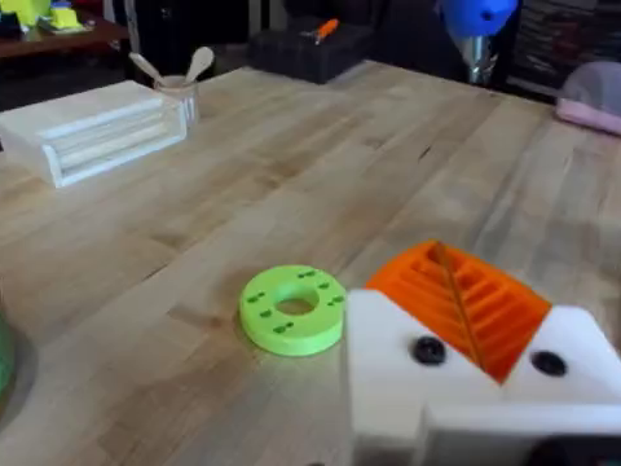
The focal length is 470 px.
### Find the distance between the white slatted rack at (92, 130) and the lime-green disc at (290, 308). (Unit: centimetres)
roughly 35.3cm

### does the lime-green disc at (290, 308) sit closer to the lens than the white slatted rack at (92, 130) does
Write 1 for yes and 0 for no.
1

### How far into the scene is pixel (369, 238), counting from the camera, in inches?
roughly 19.6in

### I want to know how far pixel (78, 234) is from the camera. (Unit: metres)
roughly 0.474m

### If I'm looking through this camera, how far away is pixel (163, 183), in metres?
roughly 0.563m

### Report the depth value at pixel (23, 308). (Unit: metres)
roughly 0.392m

